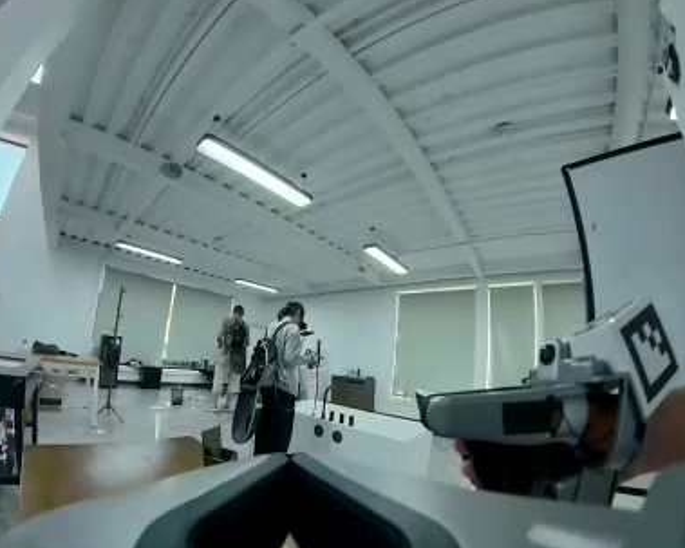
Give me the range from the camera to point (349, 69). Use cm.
Close to 155.0 cm.
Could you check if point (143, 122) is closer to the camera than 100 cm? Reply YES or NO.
NO.
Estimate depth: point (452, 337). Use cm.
It's 460.1 cm away.
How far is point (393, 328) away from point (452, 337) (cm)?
Roughly 103.4 cm in a straight line.
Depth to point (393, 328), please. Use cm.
The depth is 491.5 cm.
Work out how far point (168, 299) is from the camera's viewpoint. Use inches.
It's roughly 172.5 in from the lens.
